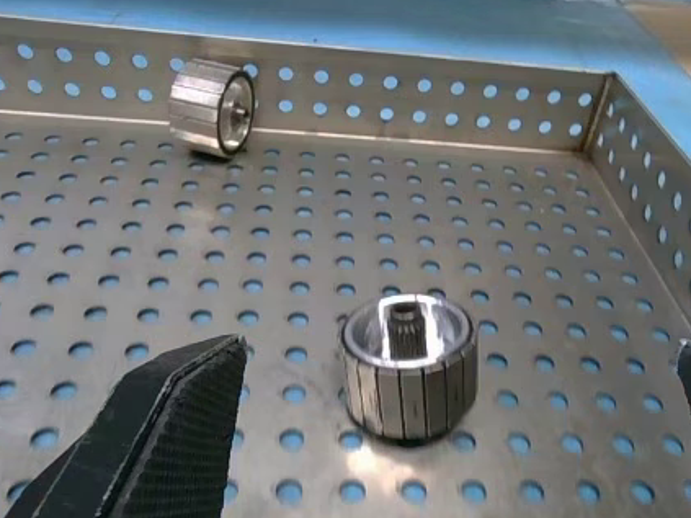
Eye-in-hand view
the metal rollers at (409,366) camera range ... 15 cm
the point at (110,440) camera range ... 7 cm
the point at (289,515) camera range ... 14 cm
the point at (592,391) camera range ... 17 cm
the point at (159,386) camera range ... 8 cm
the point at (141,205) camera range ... 23 cm
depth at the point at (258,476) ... 15 cm
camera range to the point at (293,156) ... 27 cm
